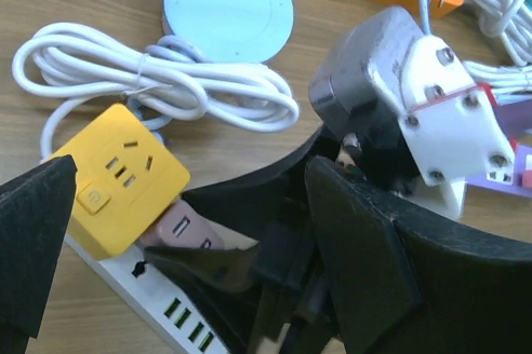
Query: How far apart are the jaw tips and the yellow cube adapter at (131, 177)? In centimetres, please. Leave out the unit.
Result: 7.4
Query: What's the sideways correction so the jaws line up with the purple power strip? In centimetres, please. Leave out the unit. Positive means right.
Result: 31.9
Query: Along the tool's pointing axis, how far past the tip is the purple power strip? In centimetres, please. Leave out the unit.
Result: 14.3
